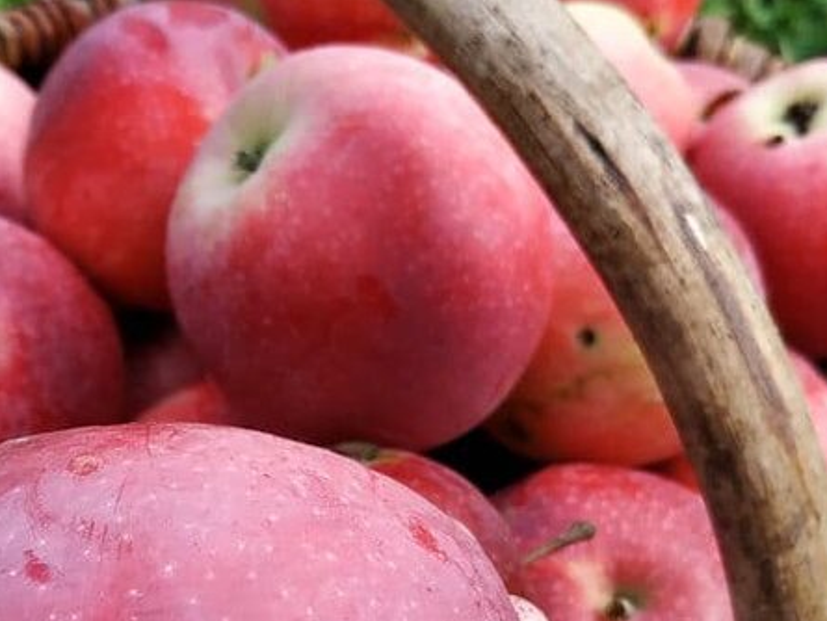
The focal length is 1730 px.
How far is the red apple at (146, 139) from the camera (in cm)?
35.7
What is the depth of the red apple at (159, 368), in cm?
36.7
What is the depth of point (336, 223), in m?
0.30
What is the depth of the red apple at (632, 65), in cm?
40.6
